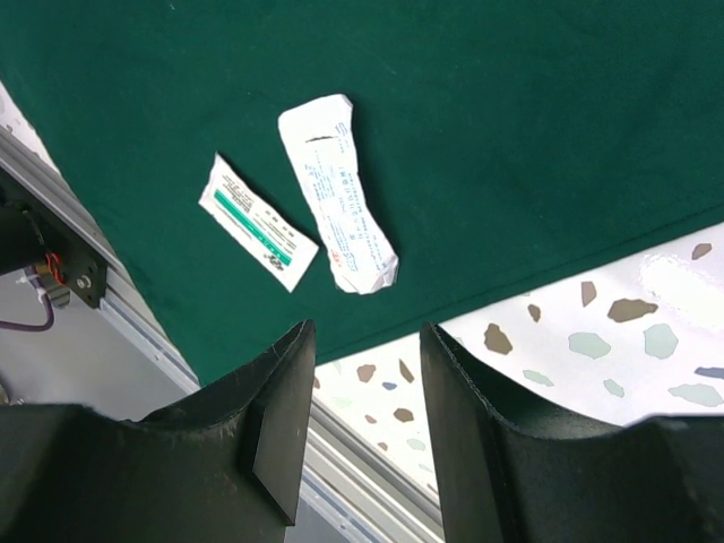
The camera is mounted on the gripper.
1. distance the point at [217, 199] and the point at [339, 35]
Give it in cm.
Around 14.1 centimeters
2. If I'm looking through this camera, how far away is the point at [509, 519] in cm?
Around 6.3 centimeters
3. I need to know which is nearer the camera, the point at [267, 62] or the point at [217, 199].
The point at [267, 62]
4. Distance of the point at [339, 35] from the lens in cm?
Around 22.2 centimeters
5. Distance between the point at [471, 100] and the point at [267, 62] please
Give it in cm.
Around 12.0 centimeters
